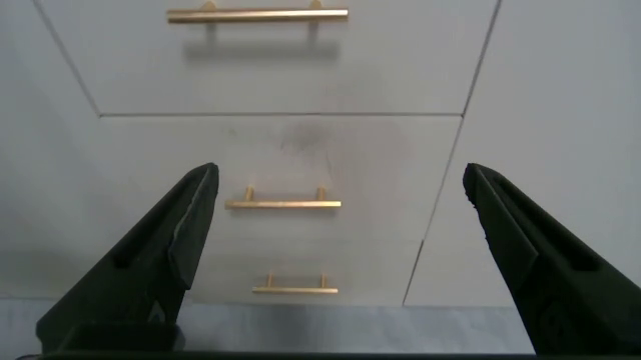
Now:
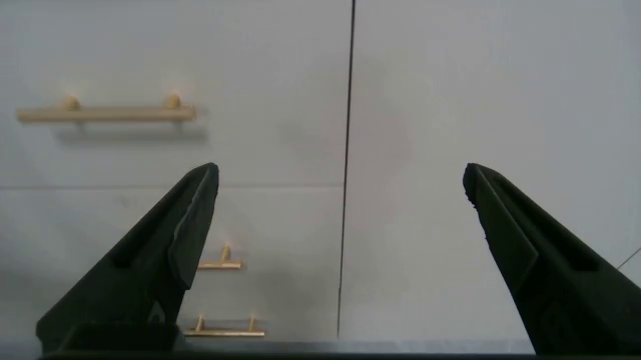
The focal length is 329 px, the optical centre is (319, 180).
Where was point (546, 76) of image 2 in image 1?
out of view
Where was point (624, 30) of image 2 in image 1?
out of view
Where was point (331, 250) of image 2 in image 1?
[428, 192]
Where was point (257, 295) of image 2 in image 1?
[336, 248]
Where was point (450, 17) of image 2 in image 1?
out of view
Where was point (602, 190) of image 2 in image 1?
out of view
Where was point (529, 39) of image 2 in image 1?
out of view
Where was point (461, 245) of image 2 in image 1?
[560, 188]
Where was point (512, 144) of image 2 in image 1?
out of view
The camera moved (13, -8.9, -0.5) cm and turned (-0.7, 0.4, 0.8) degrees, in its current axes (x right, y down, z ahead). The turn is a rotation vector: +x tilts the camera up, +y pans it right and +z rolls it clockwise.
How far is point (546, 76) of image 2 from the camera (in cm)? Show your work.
In image 1: out of view, so can't triangulate
Depth by eye: about 26.8 cm
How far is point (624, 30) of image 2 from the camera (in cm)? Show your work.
In image 1: out of view, so can't triangulate
Depth by eye: about 23.9 cm
